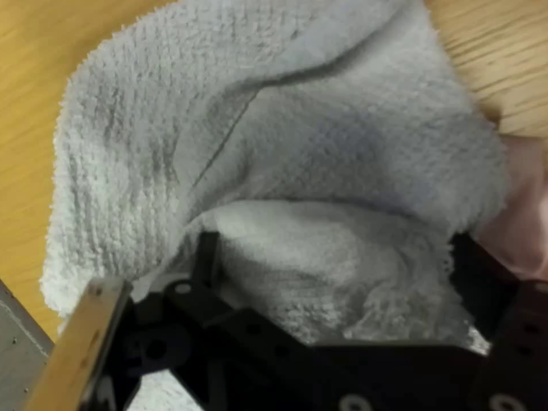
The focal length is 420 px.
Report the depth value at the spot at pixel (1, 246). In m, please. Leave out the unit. 0.228
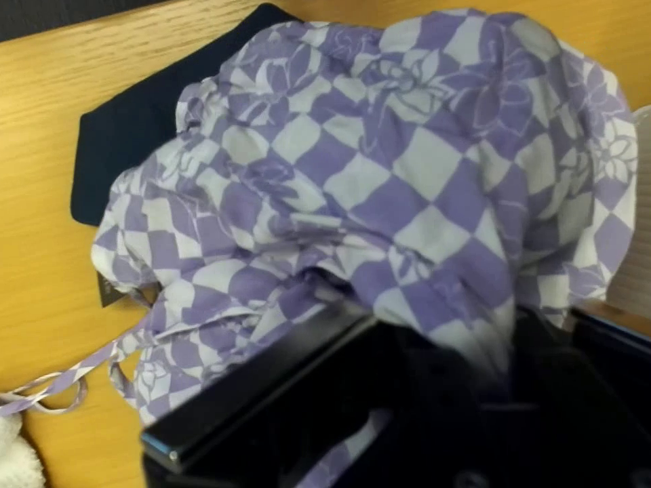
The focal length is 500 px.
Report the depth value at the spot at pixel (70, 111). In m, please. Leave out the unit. 0.307
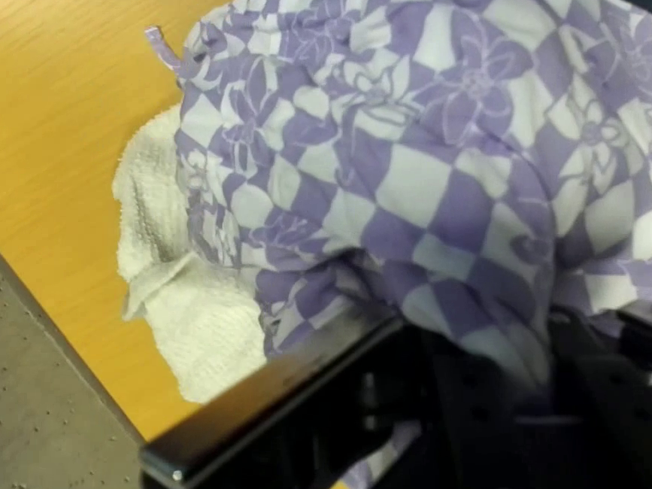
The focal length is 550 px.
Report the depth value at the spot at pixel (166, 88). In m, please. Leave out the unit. 0.365
